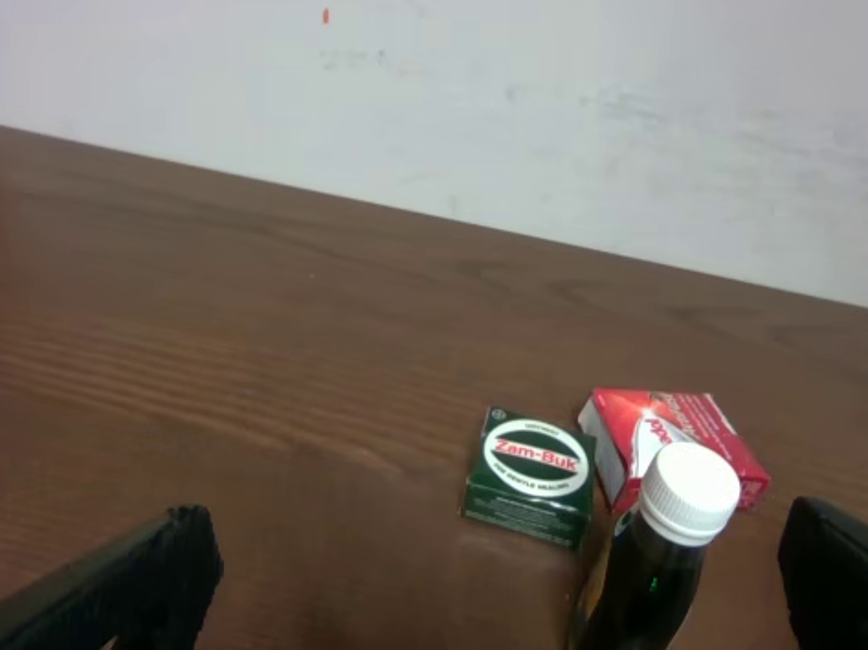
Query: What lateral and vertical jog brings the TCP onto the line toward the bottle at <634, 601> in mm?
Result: right by 53, then down by 106
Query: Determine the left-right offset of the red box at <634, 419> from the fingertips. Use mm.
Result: right by 84
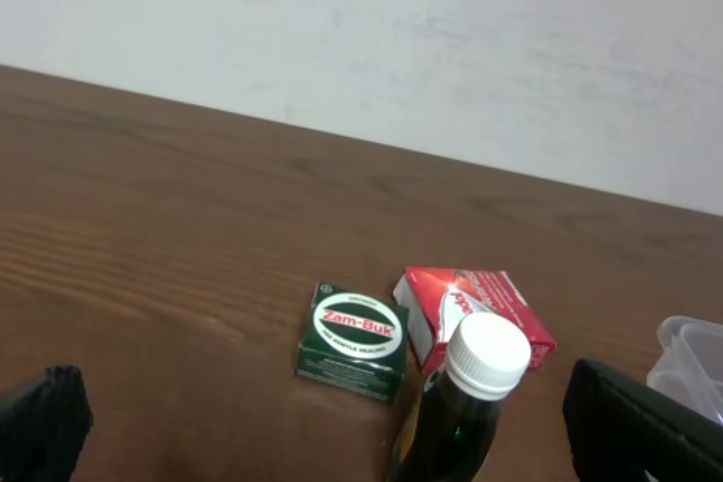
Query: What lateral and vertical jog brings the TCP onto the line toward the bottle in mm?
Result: right by 54, then down by 97
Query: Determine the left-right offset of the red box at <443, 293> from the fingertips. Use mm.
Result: right by 86
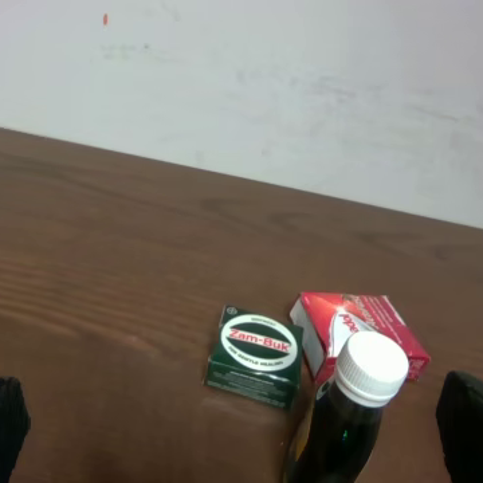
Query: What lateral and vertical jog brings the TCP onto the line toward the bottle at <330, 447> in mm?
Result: right by 53, then down by 106
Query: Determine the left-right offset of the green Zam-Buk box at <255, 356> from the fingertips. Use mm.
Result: right by 24
